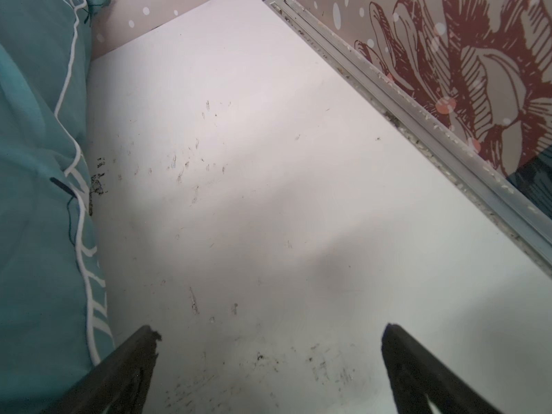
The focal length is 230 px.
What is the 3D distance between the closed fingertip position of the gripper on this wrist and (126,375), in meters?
0.051

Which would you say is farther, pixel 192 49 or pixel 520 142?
pixel 192 49

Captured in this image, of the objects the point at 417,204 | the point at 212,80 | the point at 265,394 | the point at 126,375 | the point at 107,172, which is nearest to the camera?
the point at 126,375

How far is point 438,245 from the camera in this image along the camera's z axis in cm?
17.0

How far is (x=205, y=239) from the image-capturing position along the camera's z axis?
0.196m

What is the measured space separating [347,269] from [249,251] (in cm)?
7.5

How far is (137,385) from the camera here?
8.2cm

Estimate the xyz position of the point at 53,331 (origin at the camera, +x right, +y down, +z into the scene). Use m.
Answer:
(-0.098, 0.051, 0.100)

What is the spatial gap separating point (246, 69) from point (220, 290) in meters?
0.236

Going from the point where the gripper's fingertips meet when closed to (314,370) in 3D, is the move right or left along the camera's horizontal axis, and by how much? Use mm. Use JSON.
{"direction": "right", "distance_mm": 27}

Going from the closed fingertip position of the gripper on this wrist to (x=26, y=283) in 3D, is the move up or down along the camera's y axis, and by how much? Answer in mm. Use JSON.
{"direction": "up", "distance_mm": 19}

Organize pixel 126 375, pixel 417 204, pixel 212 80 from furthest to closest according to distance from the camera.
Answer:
1. pixel 212 80
2. pixel 417 204
3. pixel 126 375

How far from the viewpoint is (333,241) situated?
181 mm

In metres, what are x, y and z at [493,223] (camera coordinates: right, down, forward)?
(0.157, 0.011, 0.171)

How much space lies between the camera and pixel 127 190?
22.8 cm

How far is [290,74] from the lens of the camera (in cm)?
26.2

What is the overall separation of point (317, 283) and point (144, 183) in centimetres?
18.7

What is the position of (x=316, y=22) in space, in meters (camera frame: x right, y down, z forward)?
(0.060, -0.255, 0.345)

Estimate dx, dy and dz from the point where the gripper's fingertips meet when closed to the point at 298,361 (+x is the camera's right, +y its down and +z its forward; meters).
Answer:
(0.017, 0.044, 0.057)

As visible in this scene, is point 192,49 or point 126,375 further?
point 192,49

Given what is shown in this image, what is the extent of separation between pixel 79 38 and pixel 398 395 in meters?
0.386

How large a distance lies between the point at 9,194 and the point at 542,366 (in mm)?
298

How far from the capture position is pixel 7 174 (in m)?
0.116

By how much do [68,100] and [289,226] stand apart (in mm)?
217

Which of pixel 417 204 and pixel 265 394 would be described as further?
pixel 417 204

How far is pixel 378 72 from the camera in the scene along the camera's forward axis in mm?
302

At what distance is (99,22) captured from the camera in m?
0.328
